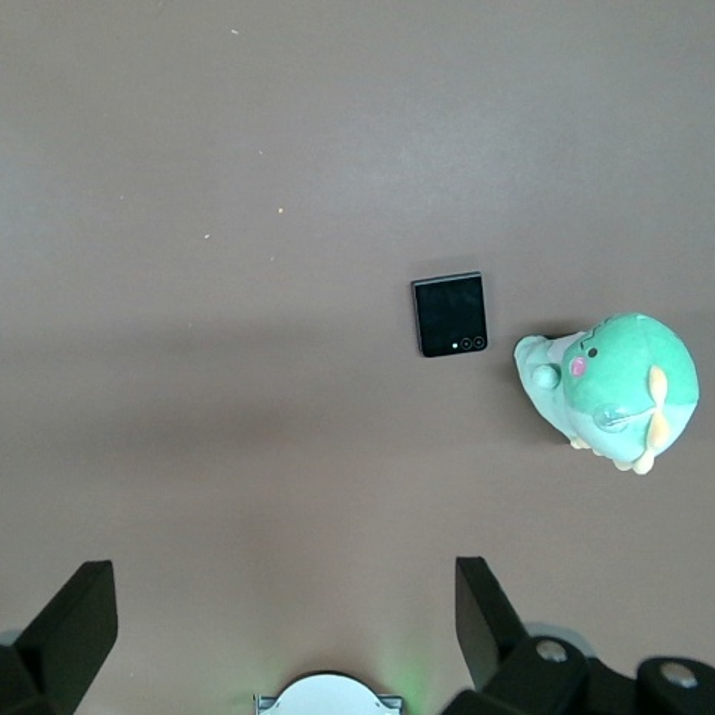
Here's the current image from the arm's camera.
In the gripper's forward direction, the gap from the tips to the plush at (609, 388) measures 29.2 cm.
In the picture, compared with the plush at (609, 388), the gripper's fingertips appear lower.
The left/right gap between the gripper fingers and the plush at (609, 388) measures 24.1 cm to the right.
